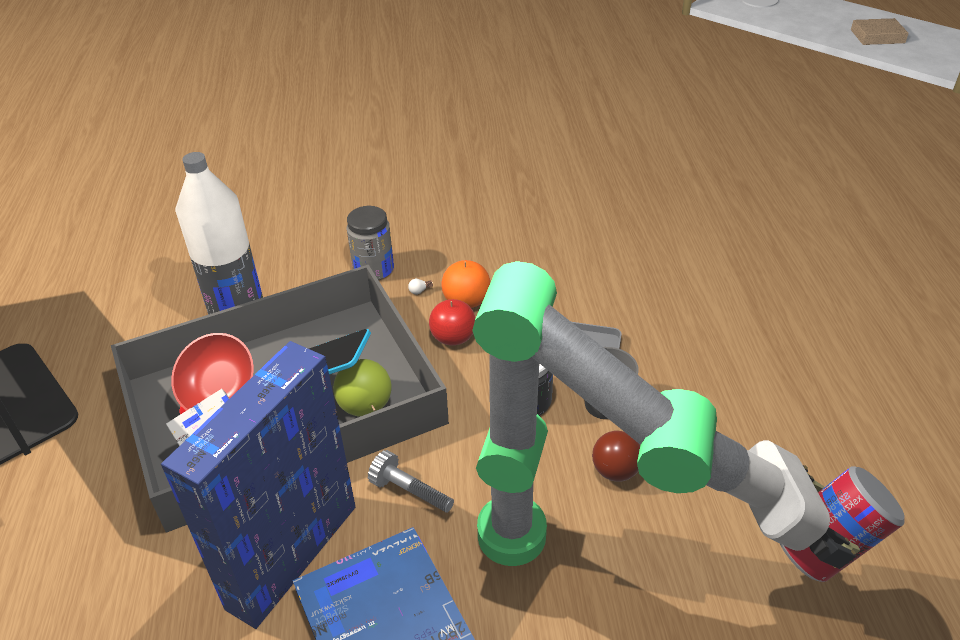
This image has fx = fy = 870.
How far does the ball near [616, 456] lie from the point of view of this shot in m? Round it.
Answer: About 1.1 m.
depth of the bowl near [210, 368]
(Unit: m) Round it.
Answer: About 1.2 m.
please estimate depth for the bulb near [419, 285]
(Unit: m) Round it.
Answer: About 1.4 m.
